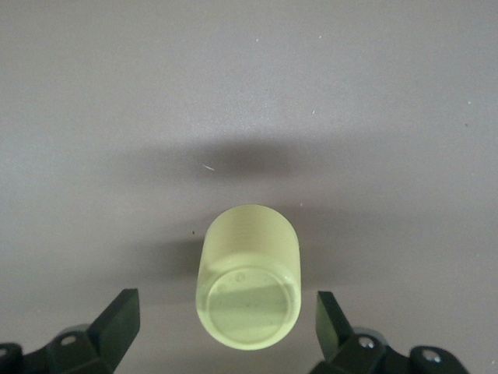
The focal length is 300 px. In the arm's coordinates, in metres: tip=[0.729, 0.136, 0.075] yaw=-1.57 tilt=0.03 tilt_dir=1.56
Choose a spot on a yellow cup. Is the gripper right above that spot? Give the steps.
Yellow cup: pixel (247, 298)
Where the gripper would land: (231, 297)
Gap right in the picture ≈ 0.009 m
Gap up in the picture ≈ 0.004 m
Picture right, in the arm's axes = (cos(yaw), sin(yaw)) = (cos(-1.57), sin(-1.57)) = (0.001, -1.000)
Picture up, in the arm's axes = (-sin(yaw), cos(yaw)) = (1.000, 0.001)
Move = gap right × picture right + gap up × picture up = 0.009 × (0.001, -1.000) + 0.004 × (1.000, 0.001) = (0.004, -0.009) m
New position = tip + move = (0.729, 0.136) + (0.004, -0.009) = (0.733, 0.127) m
Distance to move = √(0.004² + (-0.009)²) = 0.010 m
Lined up (within 0.02 m)? 0.010 < 0.02, so yes
